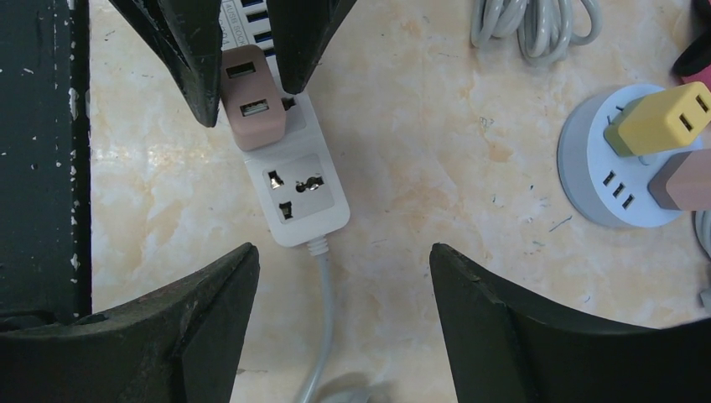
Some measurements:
If something were placed exactly halfway between the yellow plug at (660, 123) and the white power strip at (289, 165), would it appear to the right of the yellow plug at (660, 123)?

no

To swap the yellow plug at (660, 123) and the white power strip at (289, 165), which way should someone at the camera slide the yellow plug at (660, 123), right or left?

left

